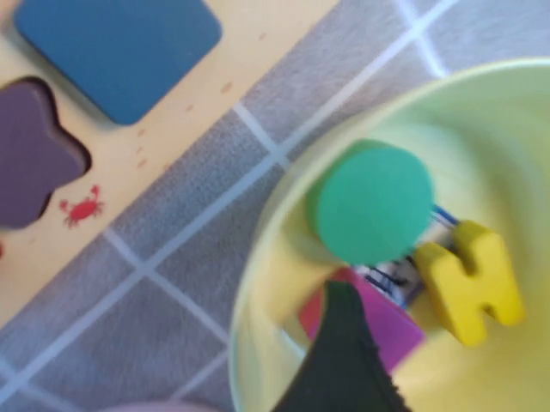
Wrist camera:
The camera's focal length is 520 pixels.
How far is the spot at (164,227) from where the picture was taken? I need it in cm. 14.1
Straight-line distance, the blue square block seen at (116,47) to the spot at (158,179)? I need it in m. 0.038
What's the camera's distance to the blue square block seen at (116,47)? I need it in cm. 10.8
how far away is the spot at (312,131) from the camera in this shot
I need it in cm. 13.8
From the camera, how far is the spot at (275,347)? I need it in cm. 15.3
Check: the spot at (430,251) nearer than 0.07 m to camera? no
